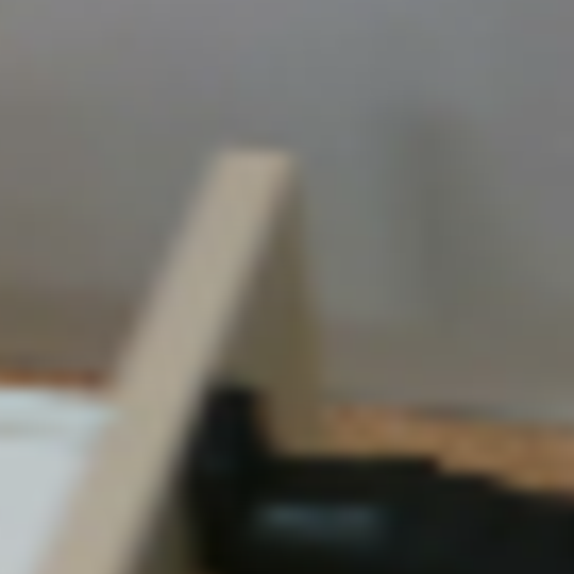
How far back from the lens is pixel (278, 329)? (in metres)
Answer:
Around 0.36 metres.
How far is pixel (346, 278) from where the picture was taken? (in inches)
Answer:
Around 20 inches.
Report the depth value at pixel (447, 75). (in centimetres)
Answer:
Around 45 centimetres.
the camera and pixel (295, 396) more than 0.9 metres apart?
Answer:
No.
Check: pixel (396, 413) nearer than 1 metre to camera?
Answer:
Yes.
